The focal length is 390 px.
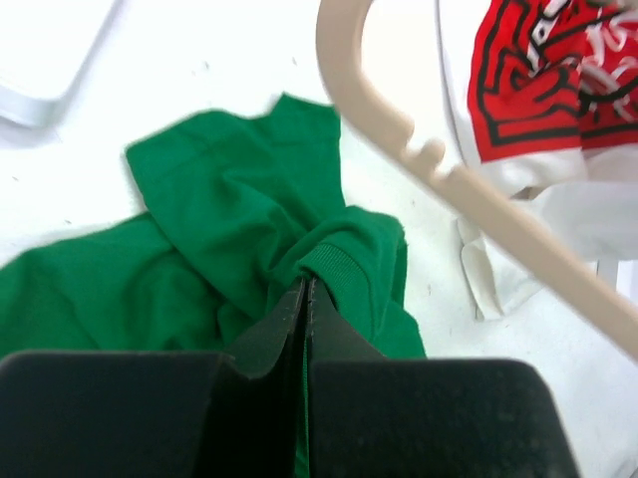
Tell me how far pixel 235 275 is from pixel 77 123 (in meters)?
0.11

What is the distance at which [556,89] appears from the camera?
30.6 cm

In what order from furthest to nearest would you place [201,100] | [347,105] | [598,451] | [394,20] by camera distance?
[598,451], [394,20], [201,100], [347,105]

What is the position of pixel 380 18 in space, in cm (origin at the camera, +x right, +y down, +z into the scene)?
(4.2, -17.2, 29.7)

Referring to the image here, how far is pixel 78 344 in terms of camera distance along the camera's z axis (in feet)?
0.53

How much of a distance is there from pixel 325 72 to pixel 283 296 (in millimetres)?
75

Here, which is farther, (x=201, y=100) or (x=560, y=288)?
(x=201, y=100)

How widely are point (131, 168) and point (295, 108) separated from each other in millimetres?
104

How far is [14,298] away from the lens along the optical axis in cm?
15.4

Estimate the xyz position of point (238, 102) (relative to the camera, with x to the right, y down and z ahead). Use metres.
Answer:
(-0.052, -0.084, 0.233)

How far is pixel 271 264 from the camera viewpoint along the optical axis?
0.623 feet

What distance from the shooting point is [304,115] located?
0.791 ft

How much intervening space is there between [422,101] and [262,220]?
190 millimetres

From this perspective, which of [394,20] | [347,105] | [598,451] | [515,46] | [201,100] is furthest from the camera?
[598,451]

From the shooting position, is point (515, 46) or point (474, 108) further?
point (515, 46)

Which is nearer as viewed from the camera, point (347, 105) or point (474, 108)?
point (347, 105)

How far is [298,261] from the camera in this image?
0.15 m

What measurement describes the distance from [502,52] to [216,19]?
251 millimetres

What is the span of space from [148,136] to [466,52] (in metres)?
0.27

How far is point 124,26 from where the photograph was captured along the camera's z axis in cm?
20.5

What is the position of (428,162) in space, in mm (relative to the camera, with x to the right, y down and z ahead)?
(36, -28, 138)

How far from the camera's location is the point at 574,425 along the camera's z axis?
1.191 feet

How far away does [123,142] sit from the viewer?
0.654 ft
